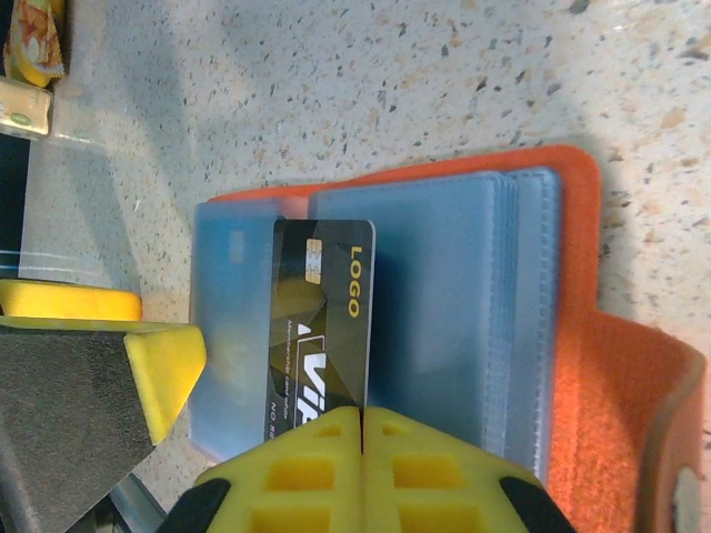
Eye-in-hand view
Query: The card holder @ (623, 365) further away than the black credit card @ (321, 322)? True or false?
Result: False
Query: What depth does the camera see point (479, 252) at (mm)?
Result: Roughly 86 millimeters.
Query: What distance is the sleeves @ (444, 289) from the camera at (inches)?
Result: The depth is 3.5 inches.
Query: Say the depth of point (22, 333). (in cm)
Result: Somewhere near 10.4 centimeters.
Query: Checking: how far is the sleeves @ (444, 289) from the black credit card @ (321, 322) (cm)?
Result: It's about 3.0 centimeters.
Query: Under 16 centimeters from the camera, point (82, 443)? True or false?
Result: True
